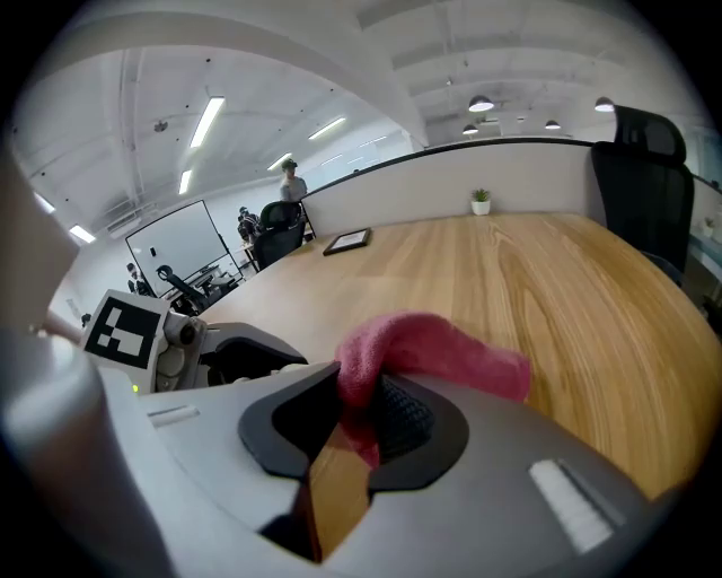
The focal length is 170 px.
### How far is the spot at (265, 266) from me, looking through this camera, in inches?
Approx. 37.3 in

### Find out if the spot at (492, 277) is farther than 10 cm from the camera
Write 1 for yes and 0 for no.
1

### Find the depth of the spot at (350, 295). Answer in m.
Approx. 0.312 m

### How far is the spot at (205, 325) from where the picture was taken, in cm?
Approx. 15.2 cm

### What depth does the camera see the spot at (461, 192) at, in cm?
Approx. 52.3 cm

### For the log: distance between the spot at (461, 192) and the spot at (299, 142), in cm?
Approx. 635.2 cm

